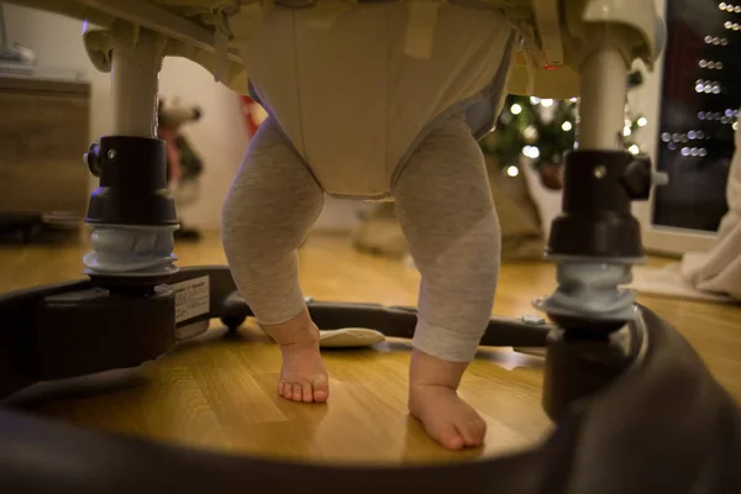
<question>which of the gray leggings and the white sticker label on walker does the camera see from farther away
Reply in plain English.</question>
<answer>The white sticker label on walker, I'd say.</answer>
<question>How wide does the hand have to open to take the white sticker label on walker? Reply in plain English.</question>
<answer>Something like 4.5 centimetres.</answer>
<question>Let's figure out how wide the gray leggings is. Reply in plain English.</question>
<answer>It measures about 24.1 centimetres.</answer>
